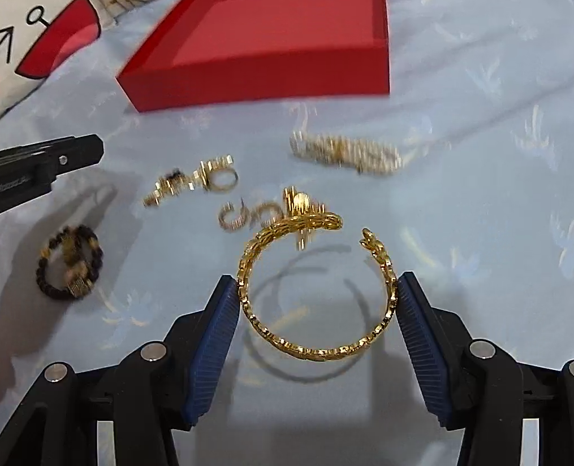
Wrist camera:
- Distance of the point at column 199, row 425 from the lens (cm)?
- about 14.0 cm
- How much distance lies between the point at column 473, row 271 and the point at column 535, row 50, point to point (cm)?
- about 25.4 cm
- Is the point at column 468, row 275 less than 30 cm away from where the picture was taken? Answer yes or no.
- yes
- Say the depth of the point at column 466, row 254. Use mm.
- about 161 mm
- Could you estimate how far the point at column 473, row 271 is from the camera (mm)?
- about 155 mm
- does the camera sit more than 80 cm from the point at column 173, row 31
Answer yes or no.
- no
